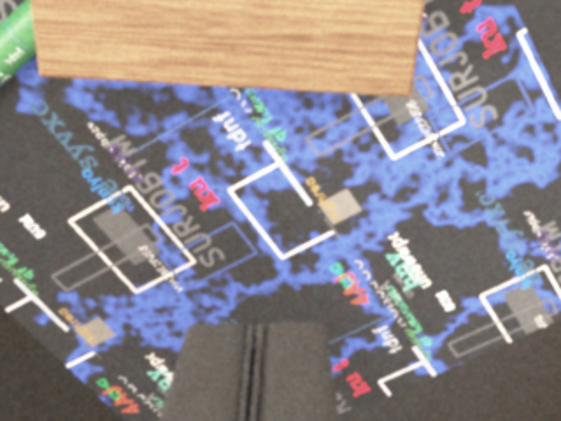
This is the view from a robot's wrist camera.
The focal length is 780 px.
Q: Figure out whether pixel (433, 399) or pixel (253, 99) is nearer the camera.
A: pixel (253, 99)
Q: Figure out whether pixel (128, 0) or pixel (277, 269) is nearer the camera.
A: pixel (128, 0)
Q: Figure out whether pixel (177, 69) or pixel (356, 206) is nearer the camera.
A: pixel (177, 69)
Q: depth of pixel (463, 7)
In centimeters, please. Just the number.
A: 32.8
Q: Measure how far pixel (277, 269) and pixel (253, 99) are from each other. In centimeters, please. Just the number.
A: 9.8
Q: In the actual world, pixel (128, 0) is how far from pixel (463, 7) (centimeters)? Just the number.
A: 15.0
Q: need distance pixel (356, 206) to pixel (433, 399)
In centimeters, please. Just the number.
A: 14.7
